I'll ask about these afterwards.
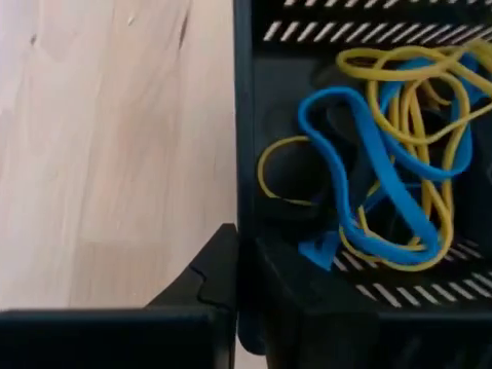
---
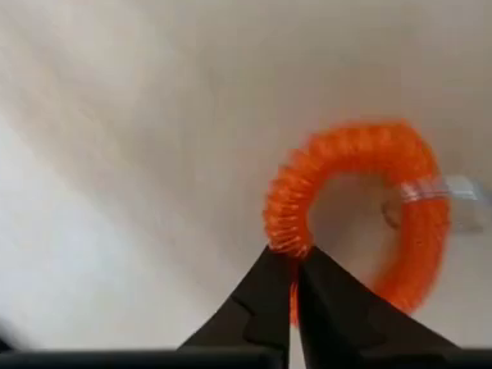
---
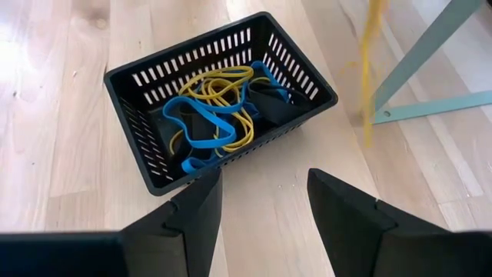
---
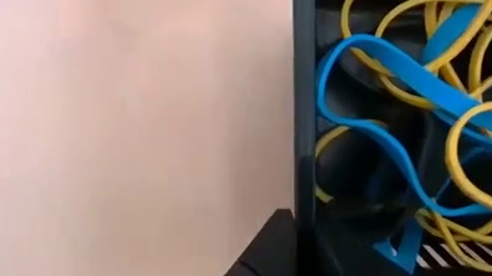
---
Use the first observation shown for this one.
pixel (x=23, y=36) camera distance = 0.19 metres.
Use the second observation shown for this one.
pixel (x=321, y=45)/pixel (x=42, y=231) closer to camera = Pixel (x=321, y=45).
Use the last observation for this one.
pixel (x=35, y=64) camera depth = 0.15 metres.
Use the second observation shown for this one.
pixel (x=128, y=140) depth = 0.11 metres.
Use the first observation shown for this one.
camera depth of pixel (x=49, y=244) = 0.16 metres.
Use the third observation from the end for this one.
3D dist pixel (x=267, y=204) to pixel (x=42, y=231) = 0.07 metres.
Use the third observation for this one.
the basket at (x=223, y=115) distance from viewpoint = 0.22 metres.
